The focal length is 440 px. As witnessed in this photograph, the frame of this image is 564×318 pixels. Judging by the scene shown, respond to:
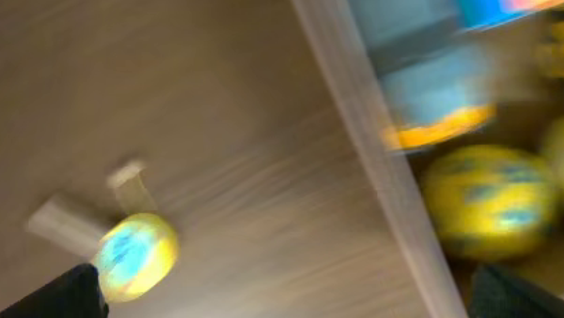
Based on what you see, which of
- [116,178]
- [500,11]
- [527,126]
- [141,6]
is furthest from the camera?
[116,178]

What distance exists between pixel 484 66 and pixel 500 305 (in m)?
0.222

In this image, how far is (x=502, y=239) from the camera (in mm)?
228

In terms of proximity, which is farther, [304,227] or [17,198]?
[17,198]

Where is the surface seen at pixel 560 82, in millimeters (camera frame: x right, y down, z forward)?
(173, -47, 266)

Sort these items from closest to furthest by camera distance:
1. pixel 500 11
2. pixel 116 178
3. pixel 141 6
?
1. pixel 500 11
2. pixel 141 6
3. pixel 116 178

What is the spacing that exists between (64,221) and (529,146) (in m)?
0.334

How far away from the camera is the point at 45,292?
80mm

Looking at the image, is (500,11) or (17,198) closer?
(500,11)

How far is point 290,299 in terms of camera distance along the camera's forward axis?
327 millimetres

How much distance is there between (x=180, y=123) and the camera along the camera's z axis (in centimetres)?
31.2

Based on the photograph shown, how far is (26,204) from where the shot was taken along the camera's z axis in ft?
1.130

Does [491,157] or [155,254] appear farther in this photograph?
[155,254]

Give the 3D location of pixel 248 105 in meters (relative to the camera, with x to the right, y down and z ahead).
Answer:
(-0.023, -0.037, 0.302)

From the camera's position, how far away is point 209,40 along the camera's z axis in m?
0.296

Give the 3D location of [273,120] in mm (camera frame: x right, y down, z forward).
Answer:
(-6, -26, 301)

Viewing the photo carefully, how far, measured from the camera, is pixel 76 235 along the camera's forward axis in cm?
34.3

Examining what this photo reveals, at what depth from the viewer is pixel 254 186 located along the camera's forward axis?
12.33 inches

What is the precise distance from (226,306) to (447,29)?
246mm

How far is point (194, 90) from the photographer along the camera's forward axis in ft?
1.001

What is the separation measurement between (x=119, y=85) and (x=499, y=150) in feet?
0.820

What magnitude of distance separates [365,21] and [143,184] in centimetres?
20.0

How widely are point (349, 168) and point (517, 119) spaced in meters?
0.111
